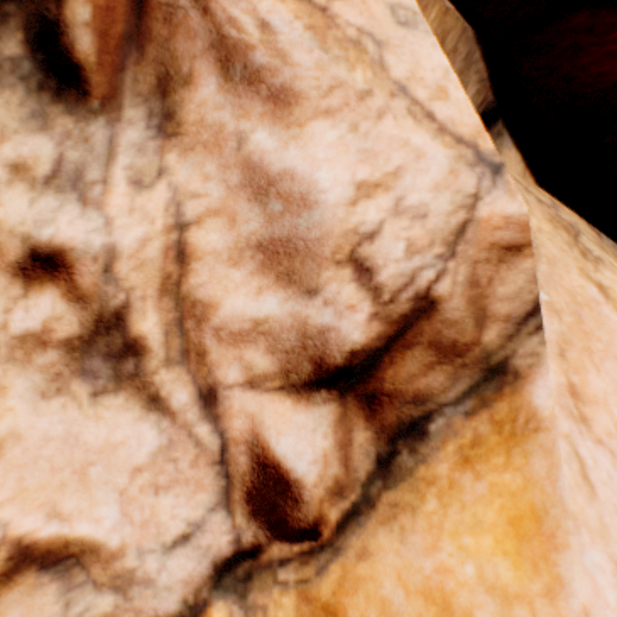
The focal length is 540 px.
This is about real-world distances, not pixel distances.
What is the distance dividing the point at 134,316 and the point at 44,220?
990mm

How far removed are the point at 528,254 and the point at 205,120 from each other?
2.69 metres

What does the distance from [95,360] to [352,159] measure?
2.52m

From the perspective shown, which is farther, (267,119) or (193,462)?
(193,462)

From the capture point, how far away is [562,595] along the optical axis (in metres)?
3.97

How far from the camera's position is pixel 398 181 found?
4100mm

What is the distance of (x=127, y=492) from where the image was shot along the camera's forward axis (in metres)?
4.53

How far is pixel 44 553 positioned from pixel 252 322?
2445 mm

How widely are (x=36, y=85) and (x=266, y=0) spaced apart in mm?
1905

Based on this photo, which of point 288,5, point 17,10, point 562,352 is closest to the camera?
point 17,10

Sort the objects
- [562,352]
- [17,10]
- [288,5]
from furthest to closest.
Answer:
[562,352] > [288,5] > [17,10]

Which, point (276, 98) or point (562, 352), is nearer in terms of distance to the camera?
point (276, 98)

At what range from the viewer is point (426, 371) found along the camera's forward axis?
437cm

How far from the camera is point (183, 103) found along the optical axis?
386 centimetres

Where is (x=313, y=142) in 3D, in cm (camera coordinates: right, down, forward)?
(4, -128, 399)

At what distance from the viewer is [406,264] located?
4235 millimetres

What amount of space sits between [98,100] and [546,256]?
459 centimetres

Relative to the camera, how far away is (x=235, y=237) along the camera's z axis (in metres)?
4.09

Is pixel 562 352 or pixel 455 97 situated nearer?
pixel 455 97

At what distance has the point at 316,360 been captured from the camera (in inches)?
171

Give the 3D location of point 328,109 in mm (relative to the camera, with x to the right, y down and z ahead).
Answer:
(153, -1529, 3947)

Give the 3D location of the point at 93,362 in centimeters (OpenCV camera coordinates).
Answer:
(-167, 39, 425)

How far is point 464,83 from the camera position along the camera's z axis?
18.5ft
